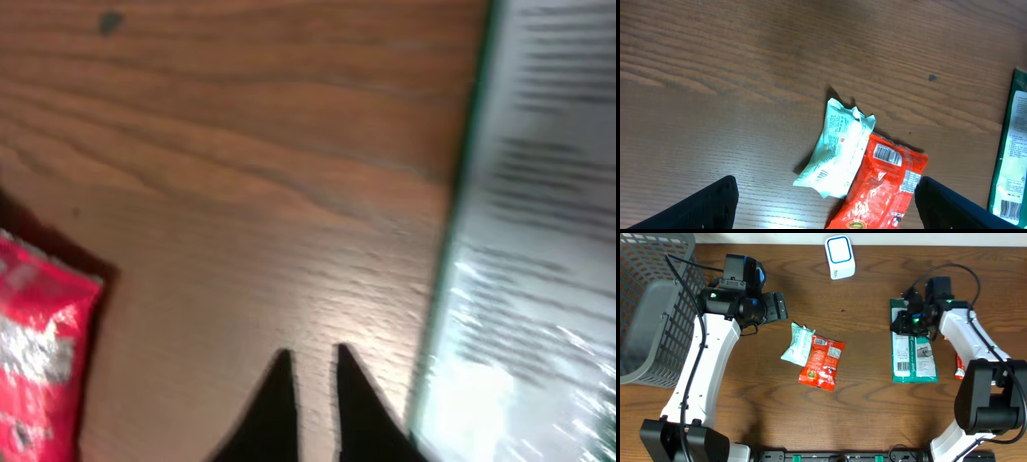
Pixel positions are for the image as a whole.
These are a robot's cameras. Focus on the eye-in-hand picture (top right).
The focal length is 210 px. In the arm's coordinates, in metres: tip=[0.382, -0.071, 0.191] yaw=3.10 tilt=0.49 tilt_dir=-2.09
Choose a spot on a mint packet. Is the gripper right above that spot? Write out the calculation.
Mint packet: pixel (842, 149)
Where the gripper would land: (789, 135)
Error right in the picture ≈ 0.067 m
Error up in the picture ≈ -0.017 m
Picture right, in the arm's axes = (cos(yaw), sin(yaw)) = (cos(3.10), sin(3.10)) = (-0.999, 0.042)
Picture up, in the arm's axes = (-sin(yaw), cos(yaw)) = (-0.042, -0.999)
Move = error right * picture right + error up * picture up = 0.067 * (-0.999, 0.042) + (-0.017) * (-0.042, -0.999) = (-0.066, 0.020) m
Target = tip + move = (0.382, -0.071) + (-0.066, 0.020) = (0.316, -0.051) m
Distance to move = sqrt((-0.066)^2 + 0.020^2) = 0.069 m
Lined up (within 0.02 m)? 0.069 >= 0.02, so no
